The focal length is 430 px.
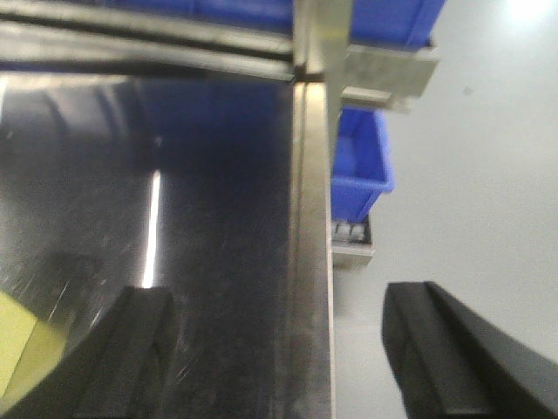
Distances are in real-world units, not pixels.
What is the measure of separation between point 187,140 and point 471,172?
128.3 centimetres

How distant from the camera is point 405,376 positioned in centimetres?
9.7

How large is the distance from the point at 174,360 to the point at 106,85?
35.8 cm

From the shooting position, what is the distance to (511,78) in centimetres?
184.6

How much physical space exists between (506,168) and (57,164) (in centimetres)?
148.1

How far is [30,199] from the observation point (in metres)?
0.418

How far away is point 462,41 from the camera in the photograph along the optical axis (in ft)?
6.643

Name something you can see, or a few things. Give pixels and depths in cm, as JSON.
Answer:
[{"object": "yellow foam block", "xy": [16, 350], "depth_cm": 32.5}]

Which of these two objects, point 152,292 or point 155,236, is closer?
point 152,292

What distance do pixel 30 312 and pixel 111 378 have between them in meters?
0.318

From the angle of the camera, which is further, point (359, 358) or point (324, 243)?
point (359, 358)

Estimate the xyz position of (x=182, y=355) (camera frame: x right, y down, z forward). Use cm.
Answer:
(-7.1, 12.2, 32.7)

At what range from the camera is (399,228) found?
1.349 metres

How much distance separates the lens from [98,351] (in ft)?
0.288

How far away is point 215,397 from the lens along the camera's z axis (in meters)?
0.310

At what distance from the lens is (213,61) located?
1.803 feet

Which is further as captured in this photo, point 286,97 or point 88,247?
point 286,97

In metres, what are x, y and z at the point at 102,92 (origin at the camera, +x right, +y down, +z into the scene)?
(-0.210, -0.123, 0.521)
